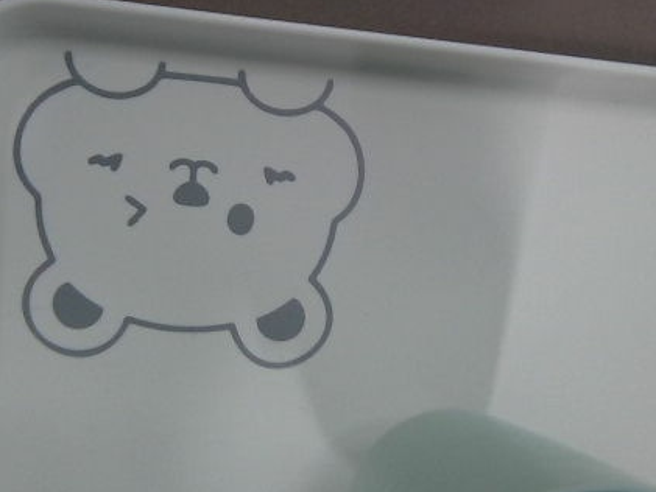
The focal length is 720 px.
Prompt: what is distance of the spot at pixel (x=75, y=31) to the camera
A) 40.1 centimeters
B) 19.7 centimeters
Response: B)

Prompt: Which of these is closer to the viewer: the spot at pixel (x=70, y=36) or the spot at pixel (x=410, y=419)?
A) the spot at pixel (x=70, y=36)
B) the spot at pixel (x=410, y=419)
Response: A)

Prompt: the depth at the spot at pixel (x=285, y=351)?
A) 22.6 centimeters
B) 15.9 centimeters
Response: A)

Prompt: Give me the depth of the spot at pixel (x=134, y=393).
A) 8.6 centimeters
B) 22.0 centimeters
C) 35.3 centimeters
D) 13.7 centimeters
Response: B)

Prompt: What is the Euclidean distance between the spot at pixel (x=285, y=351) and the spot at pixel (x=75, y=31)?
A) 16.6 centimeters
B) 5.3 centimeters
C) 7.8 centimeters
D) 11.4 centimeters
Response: D)

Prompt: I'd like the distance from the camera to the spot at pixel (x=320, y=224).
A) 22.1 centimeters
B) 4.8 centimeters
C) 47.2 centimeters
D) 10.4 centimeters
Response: A)

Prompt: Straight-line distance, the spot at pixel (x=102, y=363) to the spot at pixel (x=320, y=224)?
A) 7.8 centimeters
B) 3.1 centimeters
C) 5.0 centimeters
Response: A)

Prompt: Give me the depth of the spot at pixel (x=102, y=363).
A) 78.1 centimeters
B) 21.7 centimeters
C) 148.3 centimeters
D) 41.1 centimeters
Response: B)

